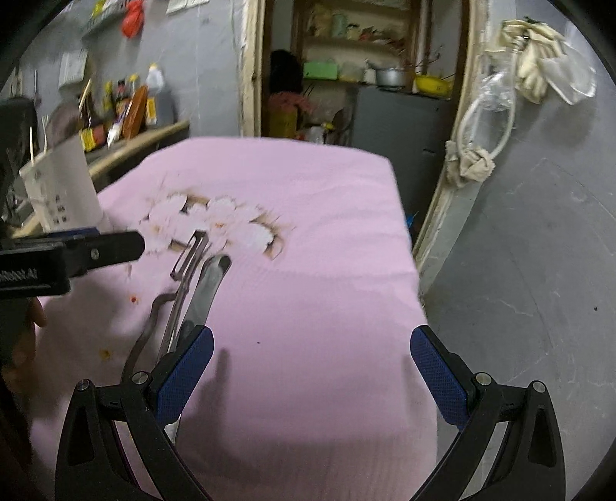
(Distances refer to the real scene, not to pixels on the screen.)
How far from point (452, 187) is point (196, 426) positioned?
882 millimetres

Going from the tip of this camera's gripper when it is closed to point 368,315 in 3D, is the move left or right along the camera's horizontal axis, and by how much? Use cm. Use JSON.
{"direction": "right", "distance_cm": 3.8}

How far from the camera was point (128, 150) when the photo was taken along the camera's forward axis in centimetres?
43.0

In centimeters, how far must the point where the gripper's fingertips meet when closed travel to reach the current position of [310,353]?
1.8

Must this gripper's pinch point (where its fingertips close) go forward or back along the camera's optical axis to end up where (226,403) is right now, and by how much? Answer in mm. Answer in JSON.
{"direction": "back", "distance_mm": 27}

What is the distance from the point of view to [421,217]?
0.96 metres

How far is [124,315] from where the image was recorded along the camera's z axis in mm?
130

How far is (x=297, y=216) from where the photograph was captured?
237mm

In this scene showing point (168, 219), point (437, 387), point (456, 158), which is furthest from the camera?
point (456, 158)

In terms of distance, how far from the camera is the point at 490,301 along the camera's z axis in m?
0.55

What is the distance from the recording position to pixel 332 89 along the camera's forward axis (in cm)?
152.9

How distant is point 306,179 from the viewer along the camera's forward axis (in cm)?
29.9

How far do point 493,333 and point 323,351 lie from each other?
0.66 m

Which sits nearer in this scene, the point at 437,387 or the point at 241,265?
the point at 437,387

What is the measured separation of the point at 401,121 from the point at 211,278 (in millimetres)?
1074

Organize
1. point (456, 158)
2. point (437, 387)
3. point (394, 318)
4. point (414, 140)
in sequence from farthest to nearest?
point (414, 140) → point (456, 158) → point (394, 318) → point (437, 387)

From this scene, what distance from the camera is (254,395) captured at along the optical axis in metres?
0.11

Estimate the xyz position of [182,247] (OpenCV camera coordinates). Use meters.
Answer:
(-0.111, -0.011, 0.185)

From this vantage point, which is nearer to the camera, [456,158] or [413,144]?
[456,158]

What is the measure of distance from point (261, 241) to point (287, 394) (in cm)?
13.1

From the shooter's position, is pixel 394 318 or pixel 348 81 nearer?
pixel 394 318

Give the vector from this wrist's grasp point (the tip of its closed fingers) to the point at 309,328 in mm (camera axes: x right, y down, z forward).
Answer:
(-1, 5, 14)

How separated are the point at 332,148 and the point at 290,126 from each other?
1.25 metres

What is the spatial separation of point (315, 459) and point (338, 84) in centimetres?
205.4

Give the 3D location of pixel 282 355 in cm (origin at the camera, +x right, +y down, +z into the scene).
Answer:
(-1.5, 5.4, 12.8)

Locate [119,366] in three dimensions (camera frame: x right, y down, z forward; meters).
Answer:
(-0.117, 0.065, 0.099)

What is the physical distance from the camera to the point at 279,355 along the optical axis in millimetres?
127
